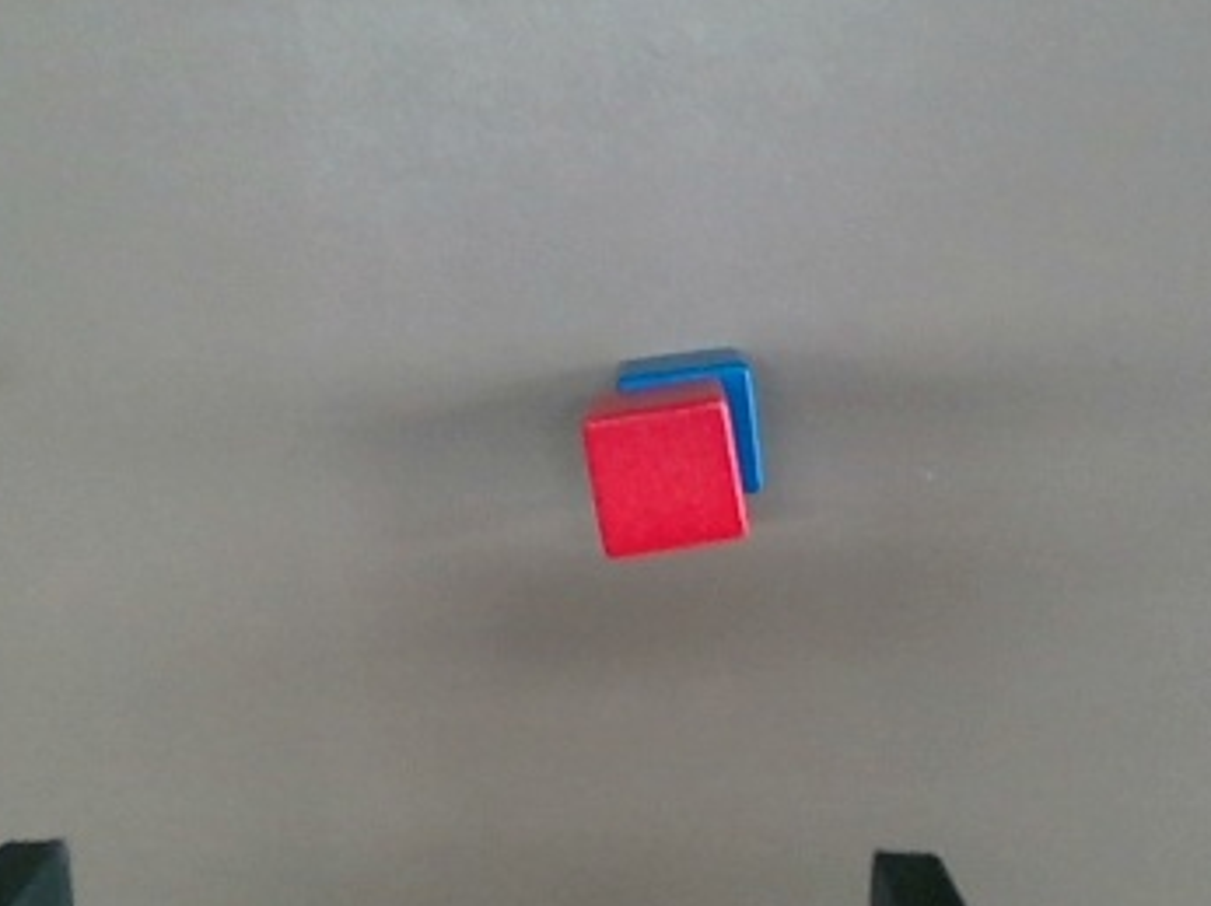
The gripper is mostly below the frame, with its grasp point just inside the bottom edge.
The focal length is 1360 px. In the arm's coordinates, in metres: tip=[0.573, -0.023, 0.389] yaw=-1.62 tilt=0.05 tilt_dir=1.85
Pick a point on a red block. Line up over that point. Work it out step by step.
Red block: at (659, 449)
Spot straight below the gripper: (584, 406)
Offset right in the picture ≈ 0.028 m
Offset up in the picture ≈ 0.000 m
Picture right, in the arm's axes = (cos(yaw), sin(yaw)) = (cos(-1.62), sin(-1.62)) = (-0.049, -0.999)
Picture up, in the arm's axes = (-sin(yaw), cos(yaw)) = (0.999, -0.049)
Move = offset right × picture right + offset up × picture up = 0.028 × (-0.049, -0.999) + 0.000 × (0.999, -0.049) = (-0.001, -0.028) m
New position = tip + move = (0.573, -0.023) + (-0.001, -0.028) = (0.572, -0.051) m
Length of the move = √((-0.001)² + (-0.028)²) = 0.028 m
Lined up already (within 0.02 m)? 0.028 ≥ 0.02, so no
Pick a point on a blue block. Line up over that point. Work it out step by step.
Blue block: at (722, 365)
Spot straight below the gripper: (584, 406)
Offset right in the picture ≈ 0.053 m
Offset up in the picture ≈ 0.022 m
Picture right, in the arm's axes = (cos(yaw), sin(yaw)) = (cos(-1.62), sin(-1.62)) = (-0.049, -0.999)
Picture up, in the arm's axes = (-sin(yaw), cos(yaw)) = (0.999, -0.049)
Move = offset right × picture right + offset up × picture up = 0.053 × (-0.049, -0.999) + 0.022 × (0.999, -0.049) = (0.019, -0.054) m
New position = tip + move = (0.573, -0.023) + (0.019, -0.054) = (0.592, -0.077) m
Length of the move = √(0.019² + (-0.054)²) = 0.057 m
Lined up already (within 0.02 m)? 0.057 ≥ 0.02, so no
